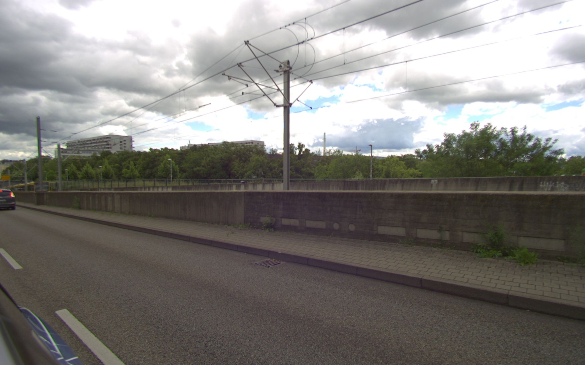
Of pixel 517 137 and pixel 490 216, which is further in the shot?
pixel 517 137

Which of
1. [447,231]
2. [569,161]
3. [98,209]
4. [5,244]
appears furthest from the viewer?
[569,161]

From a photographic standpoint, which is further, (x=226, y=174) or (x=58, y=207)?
(x=226, y=174)

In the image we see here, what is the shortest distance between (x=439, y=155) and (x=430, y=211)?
69.5 feet

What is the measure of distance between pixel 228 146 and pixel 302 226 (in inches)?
2826

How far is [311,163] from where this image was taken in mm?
71453

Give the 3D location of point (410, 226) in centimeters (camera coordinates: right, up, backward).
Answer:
(242, -87, -598)

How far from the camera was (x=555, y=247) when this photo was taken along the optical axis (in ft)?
15.3

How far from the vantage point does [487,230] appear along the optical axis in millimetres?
5184

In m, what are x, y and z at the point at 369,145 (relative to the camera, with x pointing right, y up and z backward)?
(6.31, 2.70, -23.63)

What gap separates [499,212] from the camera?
16.7ft

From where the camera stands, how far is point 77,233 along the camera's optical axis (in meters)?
10.2

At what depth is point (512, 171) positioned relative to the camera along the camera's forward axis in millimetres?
22503

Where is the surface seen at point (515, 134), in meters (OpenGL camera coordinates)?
(16.31, 3.25, -21.82)

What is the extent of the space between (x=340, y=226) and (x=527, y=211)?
11.2ft

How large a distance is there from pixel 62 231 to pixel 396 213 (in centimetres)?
1157

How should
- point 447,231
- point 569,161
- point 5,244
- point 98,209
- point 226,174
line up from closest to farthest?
point 447,231, point 5,244, point 98,209, point 569,161, point 226,174

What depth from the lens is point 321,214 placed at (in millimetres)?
7309

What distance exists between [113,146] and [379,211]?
28.6 metres

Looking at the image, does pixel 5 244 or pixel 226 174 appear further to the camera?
pixel 226 174

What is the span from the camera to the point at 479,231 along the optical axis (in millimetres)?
5291

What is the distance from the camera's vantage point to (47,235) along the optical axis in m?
10.1

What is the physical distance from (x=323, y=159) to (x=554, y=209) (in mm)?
73591
